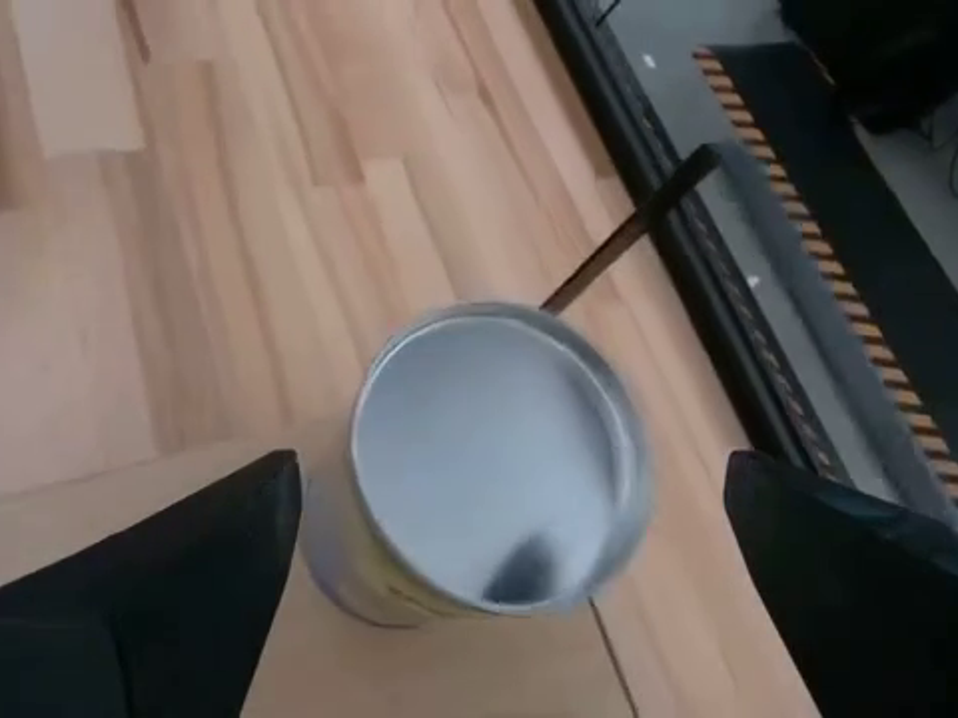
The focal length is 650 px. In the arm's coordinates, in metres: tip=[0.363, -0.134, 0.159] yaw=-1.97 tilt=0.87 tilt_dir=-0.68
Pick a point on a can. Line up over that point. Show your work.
Can: at (497, 479)
Going straight down, the gripper lands at: (478, 506)
Gap right in the picture: about 0.005 m
Gap up in the picture: about 0.006 m
Picture right, in the arm's axes = (cos(yaw), sin(yaw)) = (cos(-1.97), sin(-1.97)) = (-0.389, -0.921)
Picture up, in the arm's axes = (-sin(yaw), cos(yaw)) = (0.921, -0.389)
Move = gap right * picture right + gap up * picture up = 0.005 * (-0.389, -0.921) + 0.006 * (0.921, -0.389) = (0.004, -0.007) m
Target = tip + move = (0.363, -0.134) + (0.004, -0.007) = (0.367, -0.141) m
Length of the move = sqrt(0.004^2 + (-0.007)^2) = 0.008 m
Lined up already (within 0.02 m)? 0.008 < 0.02, so yes
